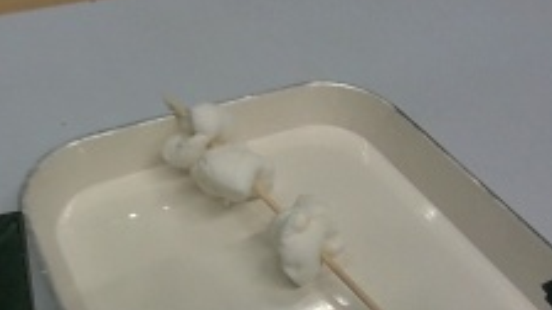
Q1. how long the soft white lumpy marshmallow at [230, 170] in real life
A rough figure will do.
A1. 1 inch, roughly.

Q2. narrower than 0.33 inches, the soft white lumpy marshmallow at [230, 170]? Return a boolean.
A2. False

